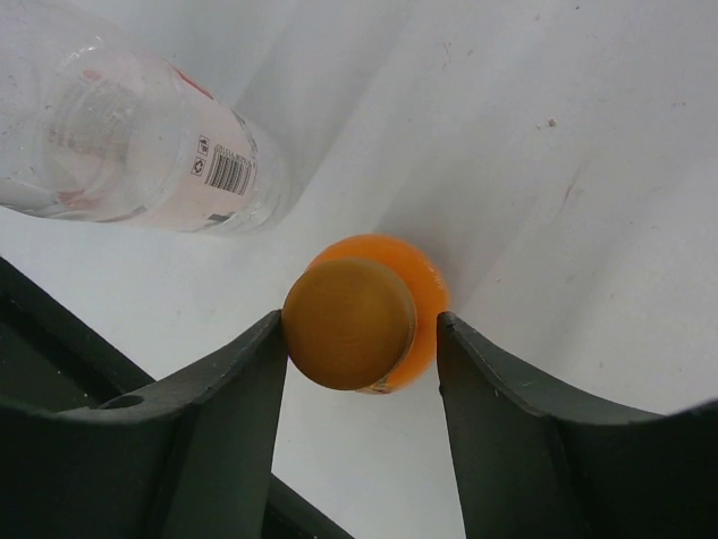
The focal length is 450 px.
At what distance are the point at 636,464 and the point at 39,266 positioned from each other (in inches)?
13.87

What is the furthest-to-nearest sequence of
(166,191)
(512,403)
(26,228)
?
(26,228)
(166,191)
(512,403)

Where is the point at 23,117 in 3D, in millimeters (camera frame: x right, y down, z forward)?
(-82, -37, 108)

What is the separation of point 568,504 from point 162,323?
267mm

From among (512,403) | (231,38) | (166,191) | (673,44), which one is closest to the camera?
(512,403)

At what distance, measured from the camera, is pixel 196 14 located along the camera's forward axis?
0.28 m

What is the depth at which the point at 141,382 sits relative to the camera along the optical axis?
0.925ft

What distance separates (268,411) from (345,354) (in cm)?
2.8

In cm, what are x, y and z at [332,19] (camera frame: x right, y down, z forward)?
(-1.5, -14.7, 26.0)

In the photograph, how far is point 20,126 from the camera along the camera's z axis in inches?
4.29

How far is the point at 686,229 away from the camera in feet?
0.72

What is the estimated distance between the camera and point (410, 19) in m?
0.25

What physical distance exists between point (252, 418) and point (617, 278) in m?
0.20

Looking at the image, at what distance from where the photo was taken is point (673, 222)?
0.720ft

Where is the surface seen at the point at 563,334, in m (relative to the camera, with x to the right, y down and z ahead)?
(0.107, 0.034, 0.229)

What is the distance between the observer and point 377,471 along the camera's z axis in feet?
0.81

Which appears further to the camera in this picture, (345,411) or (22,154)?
(345,411)

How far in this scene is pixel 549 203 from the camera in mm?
232

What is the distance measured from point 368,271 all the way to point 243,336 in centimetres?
4.3

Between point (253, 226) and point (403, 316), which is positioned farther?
point (253, 226)

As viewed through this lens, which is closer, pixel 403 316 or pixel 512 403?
pixel 512 403

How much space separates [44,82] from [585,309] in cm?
23.8

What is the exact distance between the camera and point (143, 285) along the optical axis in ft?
0.92
